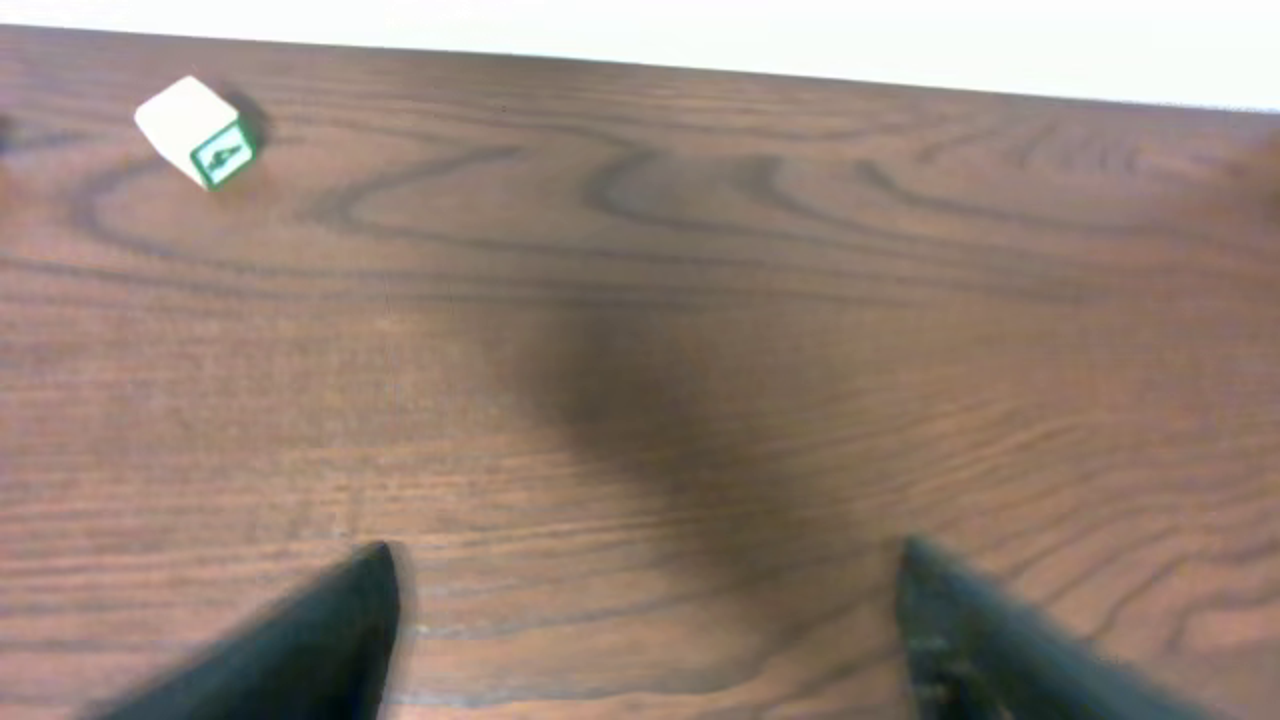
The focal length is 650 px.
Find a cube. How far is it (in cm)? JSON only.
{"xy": [189, 121], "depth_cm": 28.4}
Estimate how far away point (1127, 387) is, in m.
0.372
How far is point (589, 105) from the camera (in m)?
0.366
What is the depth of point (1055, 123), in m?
0.439
